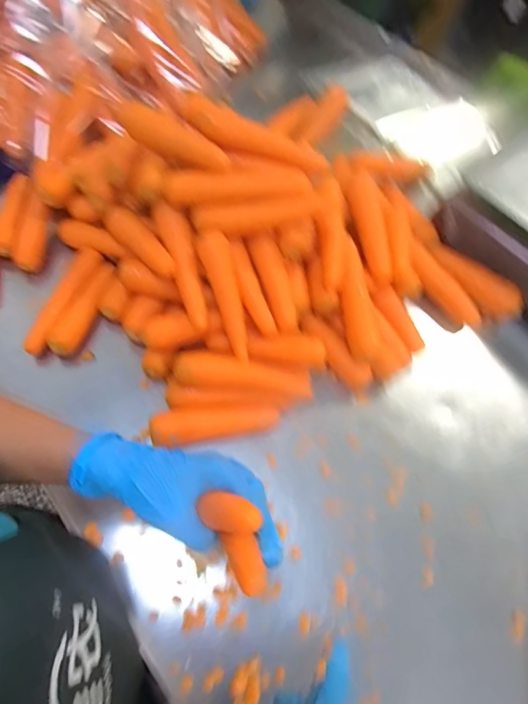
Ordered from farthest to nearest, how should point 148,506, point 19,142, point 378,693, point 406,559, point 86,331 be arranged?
1. point 19,142
2. point 86,331
3. point 406,559
4. point 378,693
5. point 148,506

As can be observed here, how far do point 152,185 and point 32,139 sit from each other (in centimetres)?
33.7

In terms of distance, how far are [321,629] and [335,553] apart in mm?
88

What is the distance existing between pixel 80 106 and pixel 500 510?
90.2 cm

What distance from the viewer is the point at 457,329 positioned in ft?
2.36

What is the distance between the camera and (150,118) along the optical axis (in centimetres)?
58.0

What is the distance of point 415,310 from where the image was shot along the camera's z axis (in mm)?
714

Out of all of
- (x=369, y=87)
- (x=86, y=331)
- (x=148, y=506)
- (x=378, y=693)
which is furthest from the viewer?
(x=369, y=87)

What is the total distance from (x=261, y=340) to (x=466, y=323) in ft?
1.17

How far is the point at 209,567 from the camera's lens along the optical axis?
49.4cm

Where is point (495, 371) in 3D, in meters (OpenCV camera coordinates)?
(0.357, 0.033, 0.694)

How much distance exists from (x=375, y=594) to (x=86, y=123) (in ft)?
2.83

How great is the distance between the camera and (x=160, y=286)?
1.992 feet

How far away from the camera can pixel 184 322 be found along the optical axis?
0.59 m

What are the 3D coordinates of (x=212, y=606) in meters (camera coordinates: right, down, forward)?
(-0.062, 0.304, 0.480)

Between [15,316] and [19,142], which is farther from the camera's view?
[19,142]

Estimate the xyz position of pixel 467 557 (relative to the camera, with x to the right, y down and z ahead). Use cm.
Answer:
(25.4, 26.0, 53.7)

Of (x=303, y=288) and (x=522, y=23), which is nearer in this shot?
(x=303, y=288)

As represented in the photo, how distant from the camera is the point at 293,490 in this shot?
1.833 feet

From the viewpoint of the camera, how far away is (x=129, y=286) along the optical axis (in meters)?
0.62

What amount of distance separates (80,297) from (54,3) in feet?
1.72

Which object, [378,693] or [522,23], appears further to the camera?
[522,23]

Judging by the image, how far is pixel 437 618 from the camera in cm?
50.1
